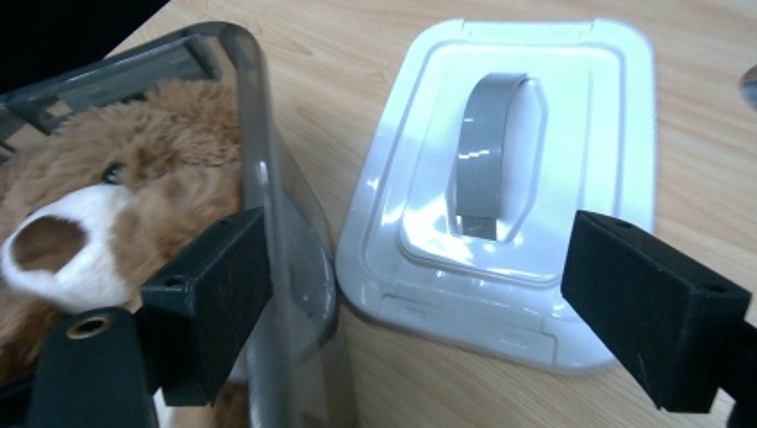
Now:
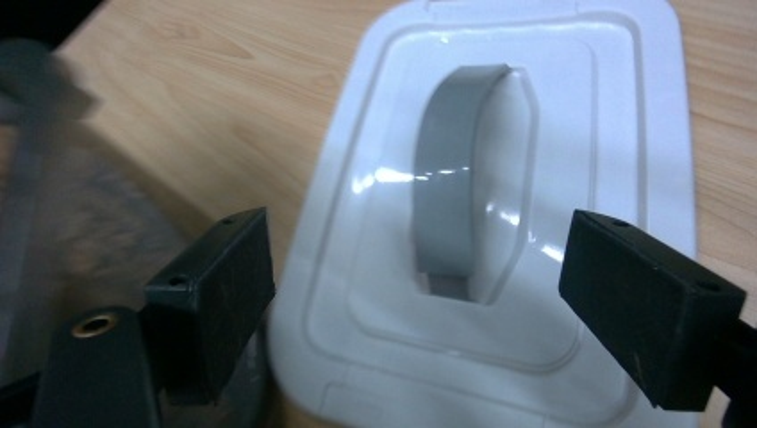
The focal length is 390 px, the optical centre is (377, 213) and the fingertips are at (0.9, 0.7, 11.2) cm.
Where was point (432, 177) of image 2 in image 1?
[471, 156]
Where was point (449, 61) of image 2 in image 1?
[480, 68]
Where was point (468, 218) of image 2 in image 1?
[497, 184]
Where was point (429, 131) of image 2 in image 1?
[468, 121]
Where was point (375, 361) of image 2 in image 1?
[419, 280]
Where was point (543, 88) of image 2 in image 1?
[552, 94]
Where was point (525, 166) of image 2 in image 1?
[536, 150]
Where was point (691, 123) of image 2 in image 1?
[657, 128]
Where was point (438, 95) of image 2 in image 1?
[475, 93]
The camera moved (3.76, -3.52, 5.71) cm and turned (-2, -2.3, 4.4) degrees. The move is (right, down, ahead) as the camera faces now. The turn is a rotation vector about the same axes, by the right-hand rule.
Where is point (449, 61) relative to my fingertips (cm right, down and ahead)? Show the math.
Same point in image 1: (480, 68)
Lens distortion: small
Corrected for the turn = (480, 68) rotated by (2, 2.3, -4.4) degrees = (486, 42)
Disparity in x = 486 − 449 = 37 px
Pixels from centre = 486 − 377 = 109 px
Depth = (focal length × move right − pixels from centre × move ahead) ÷ disparity = (390 × 3.76 − 109 × 5.71) ÷ 37 = (1466.4 − 622.39) ÷ 37 = 844.01 ÷ 37 = 22.8 cm
Right of the camera = (x − centre x) × depth ÷ focal length = (449 − 377) × 22.8 ÷ 390 = 4.2 cm
Down from the camera = (y − centre y) × depth ÷ focal length = (61 − 213) × 22.8 ÷ 390 = -8.9 cm
From the fingertips = (right, down, depth) − fingertips = (4.2, -8.9, 22.8) − (0.9, 0.7, 11.2) = (3.3, -9.6, 11.6) cm
Between the fingers? no
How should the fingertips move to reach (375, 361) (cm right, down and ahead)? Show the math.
Same point in image 1: (419, 280)
Lens distortion: small
Corrected for the turn = (419, 280) rotated by (2, 2.3, -4.4) degrees = (439, 262)
Disparity in y = 262 − 361 = -99 px
Pixels from centre = 262 − 213 = 49 px
Depth = (focal length × move down − pixels from centre × move ahead) ÷ disparity = (390 × (-3.52) − 49 × 5.71) ÷ (-99) = (-1372.8 − 279.79) ÷ (-99) = -1652.59 ÷ (-99) = 16.7 cm
Right of the camera = (x − centre x) × depth ÷ focal length = (375 − 377) × 16.7 ÷ 390 = -0.1 cm
Down from the camera = (y − centre y) × depth ÷ focal length = (361 − 213) × 16.7 ÷ 390 = 6.3 cm
From the fingertips = (right, down, depth) − fingertips = (-0.1, 6.3, 16.7) − (0.9, 0.7, 11.2) = (-1.0, 5.6, 5.5) cm
Between the fingers? no
